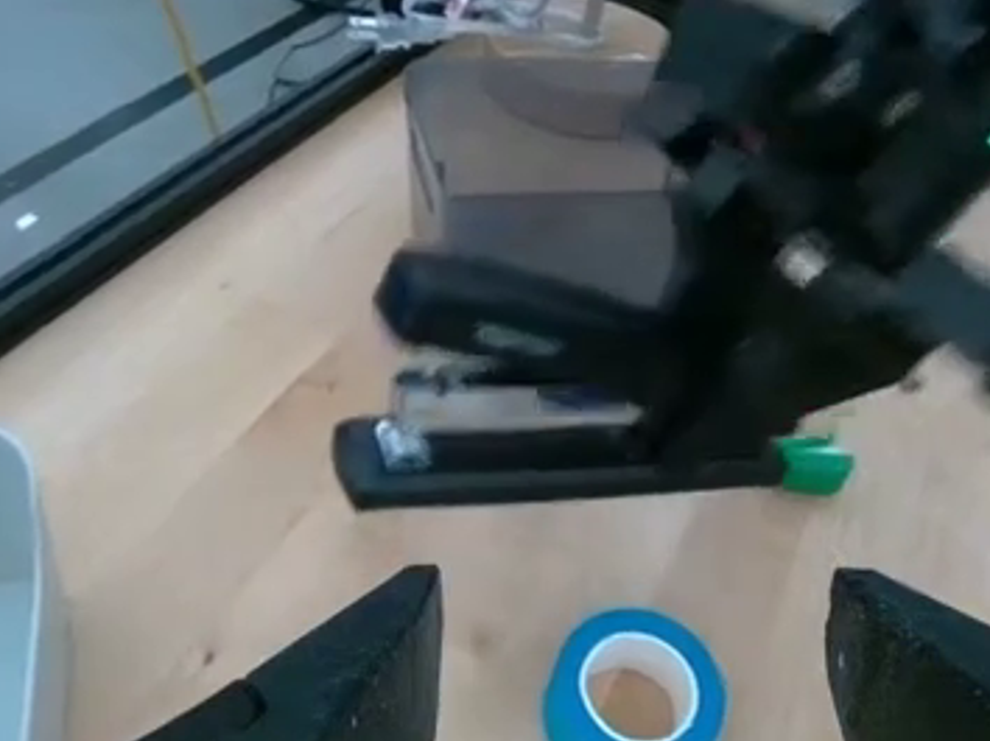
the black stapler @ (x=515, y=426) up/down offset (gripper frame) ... 4 cm down
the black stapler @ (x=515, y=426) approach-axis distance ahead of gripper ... 17 cm
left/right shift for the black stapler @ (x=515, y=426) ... 2 cm left
